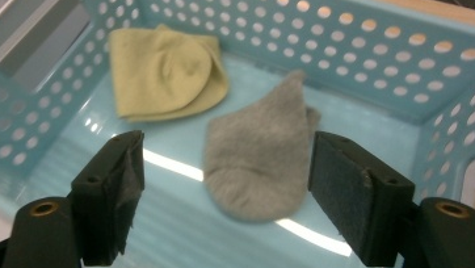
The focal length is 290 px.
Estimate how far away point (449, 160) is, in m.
0.179
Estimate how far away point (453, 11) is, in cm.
29.2
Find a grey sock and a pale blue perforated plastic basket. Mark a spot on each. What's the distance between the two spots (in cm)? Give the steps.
Grey sock: at (257, 139), depth: about 21.6 cm
Pale blue perforated plastic basket: at (20, 128), depth: about 20.6 cm
Offset in the image plane: about 17.5 cm
Depth offset = 21.6 - 20.6 = 1.0 cm
Distance = sqrt(offset in the image plane^2 + depth offset^2) = sqrt(17.5^2 + 1.0^2) = 17.5 cm
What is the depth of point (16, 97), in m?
0.197
